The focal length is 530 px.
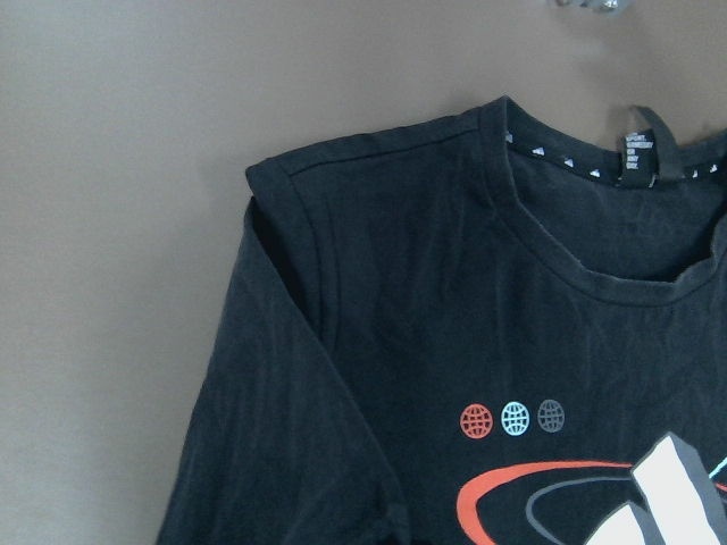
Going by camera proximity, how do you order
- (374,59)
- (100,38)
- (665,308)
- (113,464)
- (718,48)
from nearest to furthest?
(113,464)
(100,38)
(374,59)
(665,308)
(718,48)

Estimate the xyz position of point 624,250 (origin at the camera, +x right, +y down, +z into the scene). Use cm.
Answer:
(18.4, -1.8, 37.5)

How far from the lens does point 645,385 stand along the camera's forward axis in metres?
0.36

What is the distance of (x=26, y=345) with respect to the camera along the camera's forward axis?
10.87 inches

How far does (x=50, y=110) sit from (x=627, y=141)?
37.9cm

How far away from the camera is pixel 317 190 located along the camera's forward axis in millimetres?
318

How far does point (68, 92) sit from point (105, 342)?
0.14 meters

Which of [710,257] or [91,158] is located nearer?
[91,158]

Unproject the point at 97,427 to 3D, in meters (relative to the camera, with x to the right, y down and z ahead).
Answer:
(-0.142, 0.081, 0.281)

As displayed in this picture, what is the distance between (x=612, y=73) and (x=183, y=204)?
1.070 ft

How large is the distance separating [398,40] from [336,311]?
0.607 ft

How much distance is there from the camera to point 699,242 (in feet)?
1.29

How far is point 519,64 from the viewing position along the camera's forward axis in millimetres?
372

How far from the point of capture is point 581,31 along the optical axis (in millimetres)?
396

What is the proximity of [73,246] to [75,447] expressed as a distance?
10.7cm

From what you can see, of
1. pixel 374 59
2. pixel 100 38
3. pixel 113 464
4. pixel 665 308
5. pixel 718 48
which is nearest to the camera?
pixel 113 464

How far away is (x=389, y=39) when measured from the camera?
348 millimetres

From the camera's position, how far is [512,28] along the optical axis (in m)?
0.38

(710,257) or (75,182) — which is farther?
(710,257)

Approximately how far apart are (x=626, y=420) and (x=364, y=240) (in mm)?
215

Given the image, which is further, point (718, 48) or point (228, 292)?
point (718, 48)

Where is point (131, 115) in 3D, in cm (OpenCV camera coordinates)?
(-13.4, -9.2, 30.3)

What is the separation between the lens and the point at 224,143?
0.31 metres
